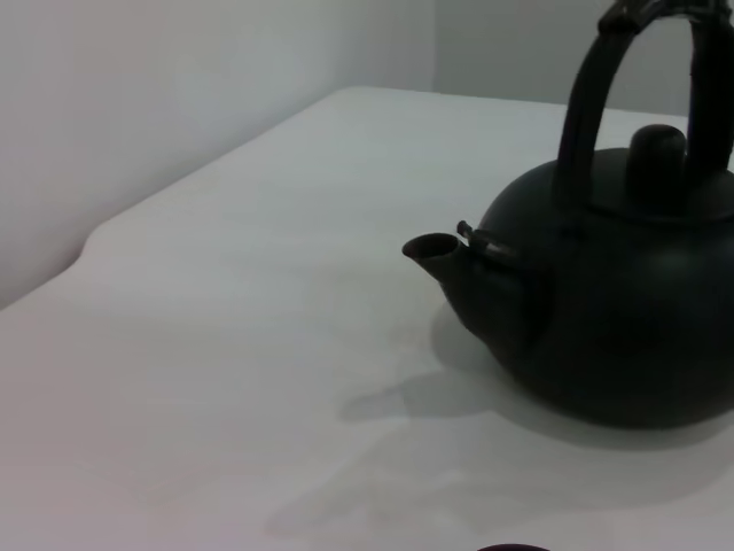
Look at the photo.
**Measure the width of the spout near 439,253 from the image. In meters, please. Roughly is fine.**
Roughly 0.02m.

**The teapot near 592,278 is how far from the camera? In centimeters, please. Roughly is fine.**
Roughly 26cm from the viewpoint.

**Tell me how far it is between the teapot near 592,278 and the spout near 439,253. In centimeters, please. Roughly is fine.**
It's about 6cm.

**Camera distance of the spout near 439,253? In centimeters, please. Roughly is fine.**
I'd say 24cm.

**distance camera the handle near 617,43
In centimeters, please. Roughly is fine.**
The handle near 617,43 sits about 25cm away.

